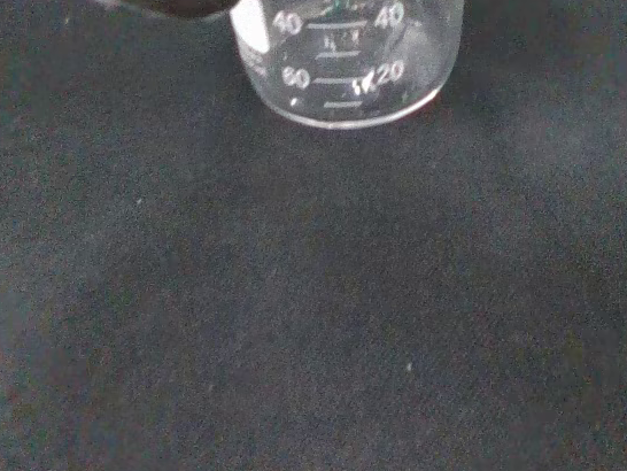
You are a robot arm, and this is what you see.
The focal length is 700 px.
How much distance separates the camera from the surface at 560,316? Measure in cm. It's 11.5 centimetres away.
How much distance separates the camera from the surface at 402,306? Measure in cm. It's 11.9 centimetres away.
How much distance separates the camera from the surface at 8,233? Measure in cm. It's 14.0 centimetres away.
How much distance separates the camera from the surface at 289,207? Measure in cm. It's 13.7 centimetres away.
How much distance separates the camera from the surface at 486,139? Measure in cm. It's 14.4 centimetres away.
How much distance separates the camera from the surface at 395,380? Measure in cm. It's 11.0 centimetres away.
